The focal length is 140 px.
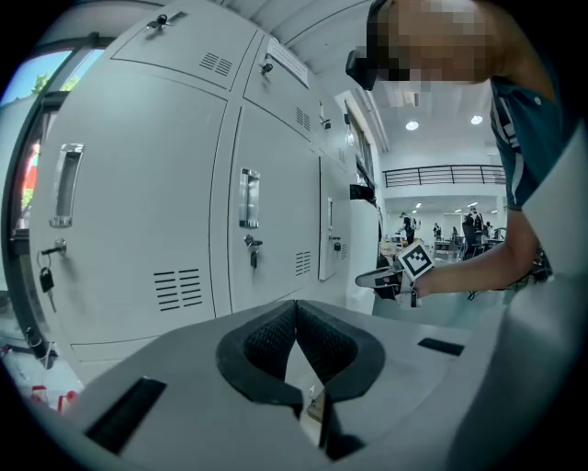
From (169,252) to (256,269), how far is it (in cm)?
15.5

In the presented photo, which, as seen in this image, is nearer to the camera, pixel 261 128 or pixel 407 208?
pixel 261 128

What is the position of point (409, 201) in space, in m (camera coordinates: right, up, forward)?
(5.508, 1.612, 5.481)

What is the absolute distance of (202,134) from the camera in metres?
0.174

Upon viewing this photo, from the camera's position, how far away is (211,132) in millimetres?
185

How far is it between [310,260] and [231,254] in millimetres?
250

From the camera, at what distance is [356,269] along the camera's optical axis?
0.717m

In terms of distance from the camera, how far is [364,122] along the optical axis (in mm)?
4237

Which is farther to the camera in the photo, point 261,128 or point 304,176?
point 304,176

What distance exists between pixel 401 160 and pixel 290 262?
8111 mm

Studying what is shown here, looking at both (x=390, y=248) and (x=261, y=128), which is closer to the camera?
(x=261, y=128)

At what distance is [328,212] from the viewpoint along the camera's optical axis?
470mm

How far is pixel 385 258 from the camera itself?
2.089 meters

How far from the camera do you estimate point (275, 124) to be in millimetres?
288

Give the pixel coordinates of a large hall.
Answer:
(441, 222)

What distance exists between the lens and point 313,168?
414 mm

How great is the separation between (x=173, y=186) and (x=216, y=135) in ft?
0.380

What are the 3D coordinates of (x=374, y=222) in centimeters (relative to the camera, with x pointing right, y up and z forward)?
(58.5, 9.0, 93.9)
